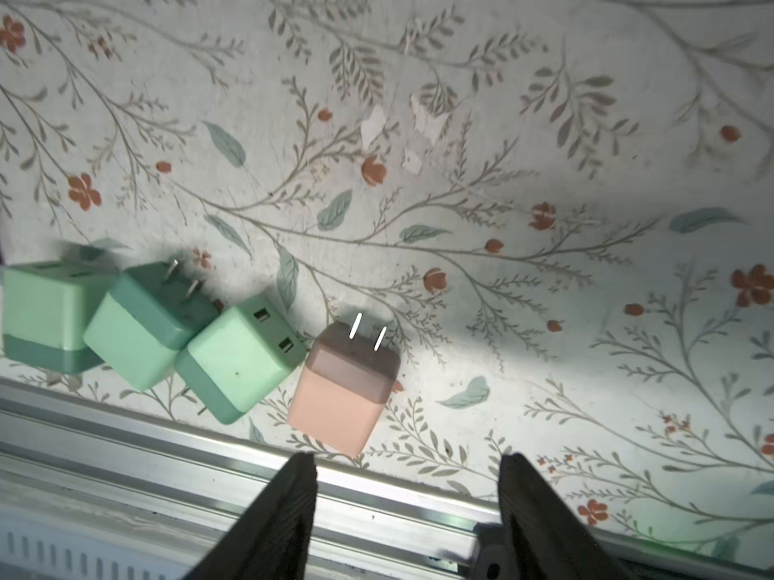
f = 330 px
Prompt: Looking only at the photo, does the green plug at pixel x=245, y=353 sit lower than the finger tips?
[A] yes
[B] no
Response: [B] no

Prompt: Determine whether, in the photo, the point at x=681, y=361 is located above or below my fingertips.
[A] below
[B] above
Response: [B] above

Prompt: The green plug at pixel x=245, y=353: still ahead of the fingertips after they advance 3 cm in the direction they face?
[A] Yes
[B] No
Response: [A] Yes

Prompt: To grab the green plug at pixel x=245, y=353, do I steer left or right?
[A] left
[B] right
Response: [A] left

